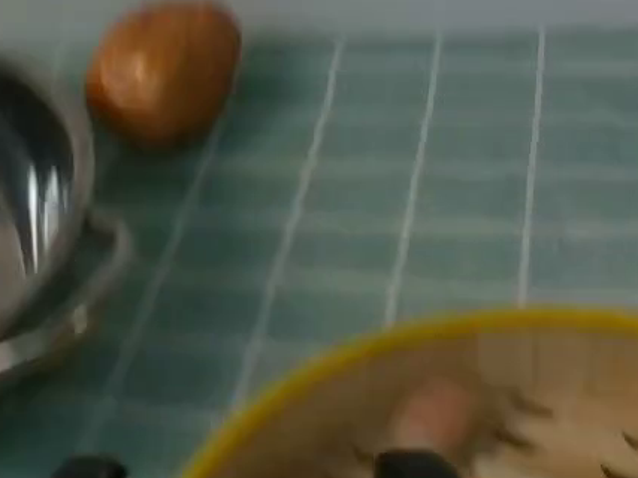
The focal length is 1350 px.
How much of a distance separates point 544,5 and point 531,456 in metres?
0.28

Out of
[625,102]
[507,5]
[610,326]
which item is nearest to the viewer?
[610,326]

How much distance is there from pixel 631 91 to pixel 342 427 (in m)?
0.24

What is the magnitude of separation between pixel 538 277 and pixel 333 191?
99 mm

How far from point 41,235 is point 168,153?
104mm

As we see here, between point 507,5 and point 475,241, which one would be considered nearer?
point 475,241

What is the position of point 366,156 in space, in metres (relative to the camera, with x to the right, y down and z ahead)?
(0.020, -0.035, 0.574)

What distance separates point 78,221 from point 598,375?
174 millimetres

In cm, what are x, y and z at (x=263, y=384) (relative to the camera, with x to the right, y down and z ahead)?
(-2.0, 5.2, 48.1)

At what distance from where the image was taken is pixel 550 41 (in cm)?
61.6

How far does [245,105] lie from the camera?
2.020 ft

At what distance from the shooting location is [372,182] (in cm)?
55.9

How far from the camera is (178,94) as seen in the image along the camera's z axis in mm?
573

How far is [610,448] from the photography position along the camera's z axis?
40.6cm

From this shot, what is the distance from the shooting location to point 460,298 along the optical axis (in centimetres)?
50.0

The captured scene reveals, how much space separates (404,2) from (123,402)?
25.5 centimetres

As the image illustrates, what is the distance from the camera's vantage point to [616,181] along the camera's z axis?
0.54 metres

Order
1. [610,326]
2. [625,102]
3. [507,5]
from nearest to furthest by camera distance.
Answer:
[610,326] → [625,102] → [507,5]

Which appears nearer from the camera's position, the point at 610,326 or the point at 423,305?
the point at 610,326

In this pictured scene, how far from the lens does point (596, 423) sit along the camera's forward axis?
0.41m

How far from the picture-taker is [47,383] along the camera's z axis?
0.49 m

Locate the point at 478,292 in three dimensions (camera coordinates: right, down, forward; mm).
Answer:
(58, 19, 501)

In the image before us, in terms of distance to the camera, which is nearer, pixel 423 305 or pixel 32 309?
pixel 32 309
